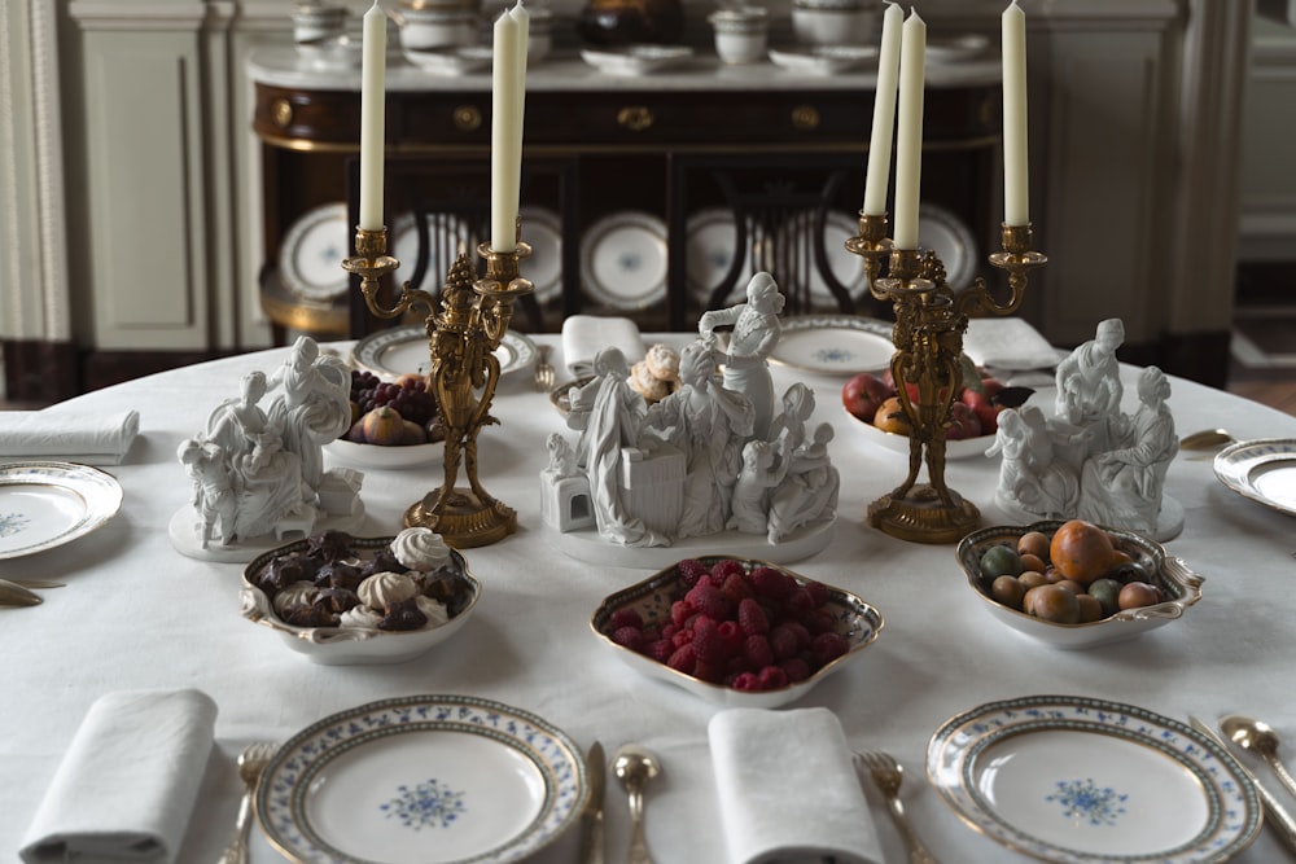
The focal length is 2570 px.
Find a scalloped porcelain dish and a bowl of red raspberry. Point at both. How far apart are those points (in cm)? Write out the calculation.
Scalloped porcelain dish: at (660, 605), depth ≈ 230.7 cm
Bowl of red raspberry: at (735, 628), depth ≈ 219.1 cm
Gap across the image ≈ 6.5 cm
Depth gap = 230.7 − 219.1 = 11.6 cm
Distance = √(gap across the image² + depth gap²) = √(6.5² + 11.6²) = 13.3 cm
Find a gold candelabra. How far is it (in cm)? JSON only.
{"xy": [932, 365], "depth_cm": 250.4}
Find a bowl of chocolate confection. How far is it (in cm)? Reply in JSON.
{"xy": [362, 595], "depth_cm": 225.9}
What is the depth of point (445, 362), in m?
2.46
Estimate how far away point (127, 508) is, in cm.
257.7
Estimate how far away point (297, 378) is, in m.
2.43
